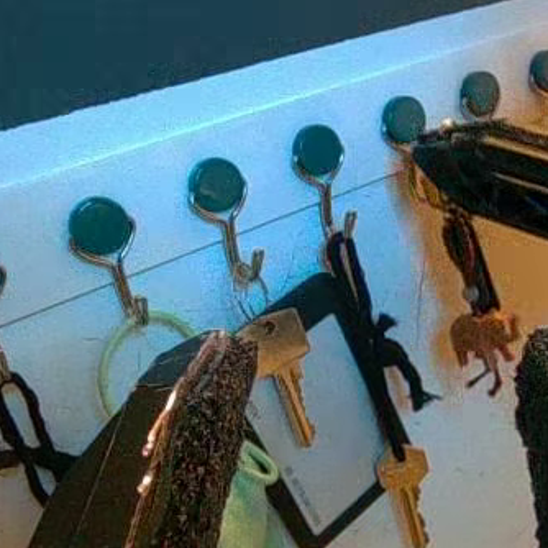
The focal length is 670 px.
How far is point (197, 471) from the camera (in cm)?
8.6
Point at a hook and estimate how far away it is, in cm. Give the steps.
Position in the image: (404, 125)
Edges: (398, 98), (420, 200)
Size in the image = √((420 - 398)² + (200 - 98)²) = 104 px
Real size ≈ 4.3 cm
Distance from the camera = focal length × real size / size in the image = 670 × 4.3 / 104 = 27.7 cm
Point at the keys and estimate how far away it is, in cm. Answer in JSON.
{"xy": [404, 474], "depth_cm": 28.3}
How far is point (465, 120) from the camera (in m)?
0.291
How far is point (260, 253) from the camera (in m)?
0.236
